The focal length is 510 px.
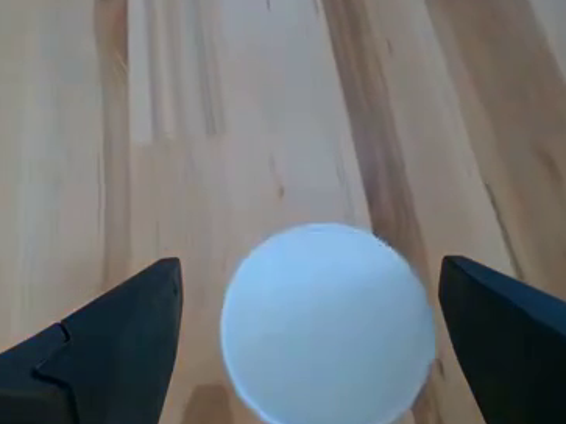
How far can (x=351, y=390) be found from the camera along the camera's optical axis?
103 millimetres

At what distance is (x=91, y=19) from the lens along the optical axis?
8.80 inches

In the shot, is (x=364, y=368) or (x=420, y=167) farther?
(x=420, y=167)

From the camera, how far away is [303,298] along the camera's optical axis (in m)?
0.109

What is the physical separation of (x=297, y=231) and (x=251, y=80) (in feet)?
0.361

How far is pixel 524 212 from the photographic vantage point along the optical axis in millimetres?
180

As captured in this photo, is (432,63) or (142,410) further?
(432,63)

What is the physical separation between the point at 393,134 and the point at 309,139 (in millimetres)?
32

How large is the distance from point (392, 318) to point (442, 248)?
0.077 meters

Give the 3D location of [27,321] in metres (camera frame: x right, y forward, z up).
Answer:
(-0.090, 0.176, -0.038)

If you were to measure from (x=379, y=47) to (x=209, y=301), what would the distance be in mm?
124

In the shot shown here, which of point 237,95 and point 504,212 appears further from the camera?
point 237,95

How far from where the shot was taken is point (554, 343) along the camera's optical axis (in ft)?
0.236

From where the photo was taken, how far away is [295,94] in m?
0.203

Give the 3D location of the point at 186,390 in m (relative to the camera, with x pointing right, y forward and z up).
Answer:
(-0.031, 0.165, -0.058)

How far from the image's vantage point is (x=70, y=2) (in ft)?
0.747

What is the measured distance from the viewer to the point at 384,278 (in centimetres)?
11.0

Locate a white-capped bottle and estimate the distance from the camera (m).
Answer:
[326, 331], 0.107 m
